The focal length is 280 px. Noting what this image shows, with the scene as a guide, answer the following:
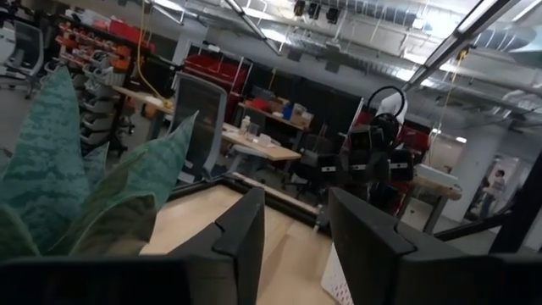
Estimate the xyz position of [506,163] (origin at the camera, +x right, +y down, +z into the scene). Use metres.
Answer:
(3.966, 0.149, 4.614)

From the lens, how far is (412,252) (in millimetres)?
59

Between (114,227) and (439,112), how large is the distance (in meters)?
5.700

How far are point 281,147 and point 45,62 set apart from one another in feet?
9.840

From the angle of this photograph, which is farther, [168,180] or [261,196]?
[168,180]

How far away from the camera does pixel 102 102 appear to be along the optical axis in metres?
2.877

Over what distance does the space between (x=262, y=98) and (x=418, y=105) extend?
2.840 metres

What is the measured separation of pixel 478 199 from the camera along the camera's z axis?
4.660m

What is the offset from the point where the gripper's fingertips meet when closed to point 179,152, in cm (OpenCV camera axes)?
(-9.0, -2.2, 12.5)

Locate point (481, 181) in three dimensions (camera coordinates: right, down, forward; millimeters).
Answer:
(3613, 460, 4701)

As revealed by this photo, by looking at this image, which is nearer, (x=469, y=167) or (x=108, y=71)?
(x=108, y=71)

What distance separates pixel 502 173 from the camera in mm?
4613

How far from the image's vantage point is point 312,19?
4.577m

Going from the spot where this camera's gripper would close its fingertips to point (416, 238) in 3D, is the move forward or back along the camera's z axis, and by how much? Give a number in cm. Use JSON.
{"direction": "back", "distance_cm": 4.4}

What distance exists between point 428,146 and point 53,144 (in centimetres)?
403.0

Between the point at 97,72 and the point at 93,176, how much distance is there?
318.1 cm

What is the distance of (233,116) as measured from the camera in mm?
4724

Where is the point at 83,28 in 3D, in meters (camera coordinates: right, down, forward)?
(-1.991, -1.332, 2.848)

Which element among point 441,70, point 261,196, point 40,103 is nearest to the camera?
point 261,196

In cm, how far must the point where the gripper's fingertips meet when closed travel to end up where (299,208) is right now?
75.9

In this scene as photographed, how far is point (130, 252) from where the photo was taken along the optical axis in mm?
192

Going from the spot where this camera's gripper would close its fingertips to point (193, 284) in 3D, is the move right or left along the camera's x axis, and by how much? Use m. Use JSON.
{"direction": "left", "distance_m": 0.020}

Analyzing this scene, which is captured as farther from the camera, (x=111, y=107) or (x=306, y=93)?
(x=306, y=93)

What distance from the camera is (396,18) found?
11.732 feet

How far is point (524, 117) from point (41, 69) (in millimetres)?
7169

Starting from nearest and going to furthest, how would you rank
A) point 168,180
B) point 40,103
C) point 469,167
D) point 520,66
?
1. point 40,103
2. point 168,180
3. point 520,66
4. point 469,167

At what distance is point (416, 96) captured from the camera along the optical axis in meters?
4.982
